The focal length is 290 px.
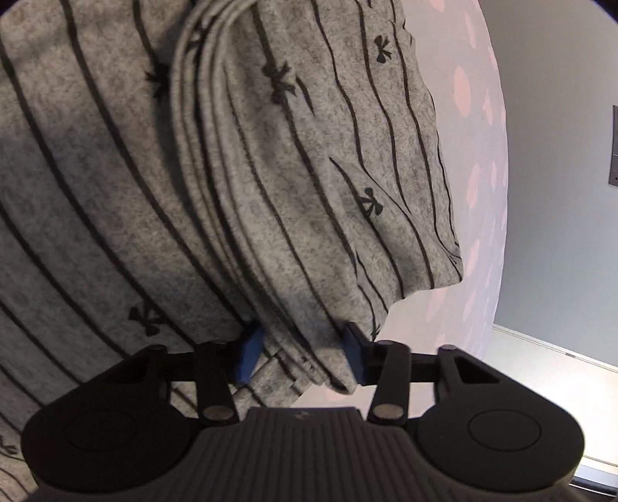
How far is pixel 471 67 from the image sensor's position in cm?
30.0

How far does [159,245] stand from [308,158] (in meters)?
0.074

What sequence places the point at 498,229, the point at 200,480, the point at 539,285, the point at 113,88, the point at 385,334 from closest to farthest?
the point at 200,480, the point at 113,88, the point at 385,334, the point at 498,229, the point at 539,285

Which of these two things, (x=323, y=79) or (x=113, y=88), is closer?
(x=113, y=88)

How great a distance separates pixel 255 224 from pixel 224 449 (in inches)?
3.66

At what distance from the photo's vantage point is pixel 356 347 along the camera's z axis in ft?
0.352

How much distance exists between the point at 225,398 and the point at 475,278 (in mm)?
539

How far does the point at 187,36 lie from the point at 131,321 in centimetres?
11.7

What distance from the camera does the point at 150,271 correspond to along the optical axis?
0.341 feet

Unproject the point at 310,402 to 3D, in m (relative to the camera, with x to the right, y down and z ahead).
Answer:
(0.003, 0.110, 0.205)

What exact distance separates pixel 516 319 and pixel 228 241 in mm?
2412

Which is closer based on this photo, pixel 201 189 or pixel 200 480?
pixel 200 480

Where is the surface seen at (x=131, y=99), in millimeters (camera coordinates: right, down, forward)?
(-64, -59, 80)

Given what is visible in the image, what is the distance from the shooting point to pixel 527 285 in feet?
5.115

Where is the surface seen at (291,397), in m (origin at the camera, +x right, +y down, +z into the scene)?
(-0.011, 0.095, 0.184)

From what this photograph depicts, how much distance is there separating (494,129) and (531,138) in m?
1.038

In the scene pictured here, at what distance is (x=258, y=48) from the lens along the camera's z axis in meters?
0.096

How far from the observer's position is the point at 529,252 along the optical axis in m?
1.425

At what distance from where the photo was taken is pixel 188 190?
103 mm

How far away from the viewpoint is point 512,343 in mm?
1846

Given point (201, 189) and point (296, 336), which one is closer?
point (201, 189)

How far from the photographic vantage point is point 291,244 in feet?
0.451

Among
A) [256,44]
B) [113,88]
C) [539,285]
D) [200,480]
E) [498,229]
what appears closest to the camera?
[200,480]
